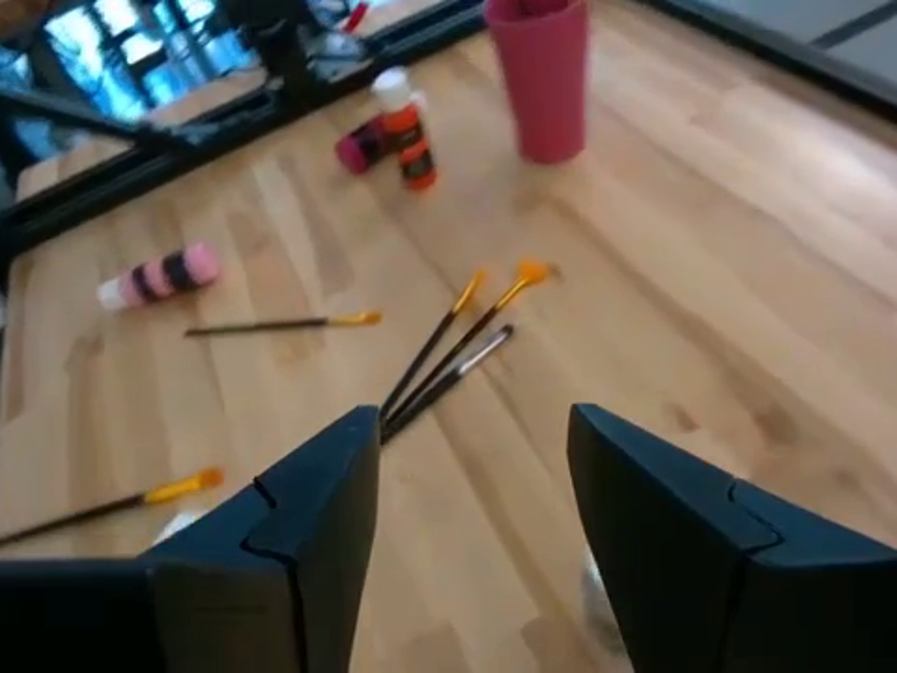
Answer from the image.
### tool tip to the white cap at x=389, y=86, in tool frame
4.3 centimetres left, then 6.8 centimetres up, then 41.6 centimetres forward.

### tool tip to the red cup, in tool frame
7.2 centimetres right, then 8.3 centimetres up, then 39.4 centimetres forward.

